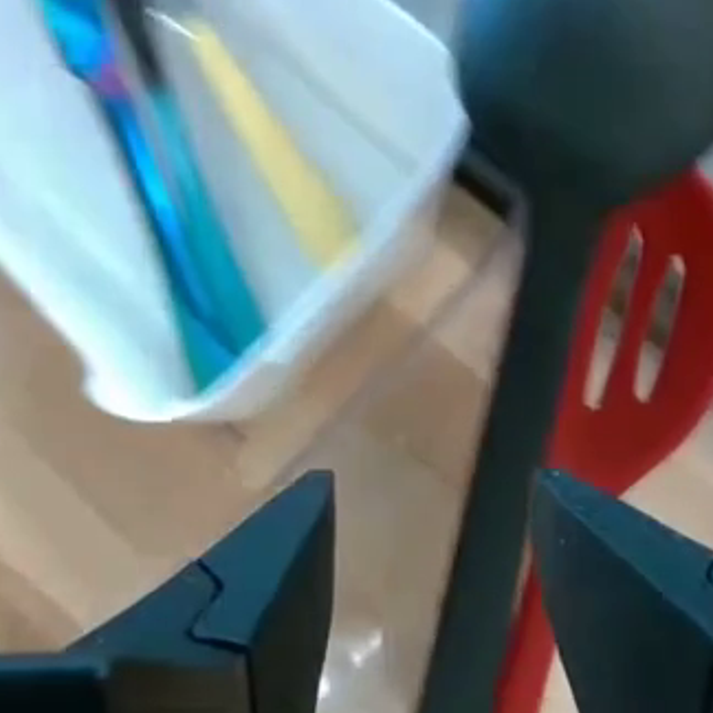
(1) From what you can see on screen, is the black ladle at x=593, y=84 up or down from the red slotted spatula at x=659, y=304?
Solution: up
(2) Is the gripper located left or right of the black ladle at x=593, y=84 in the camera view?
Solution: left
(3) Moving left or right — which one takes the gripper away from the red slotted spatula at x=659, y=304?
Solution: left
(4) If the gripper moves 0.2 metres straight forward, do its fingertips undershoot the position level with the black ladle at x=593, y=84?
Solution: no
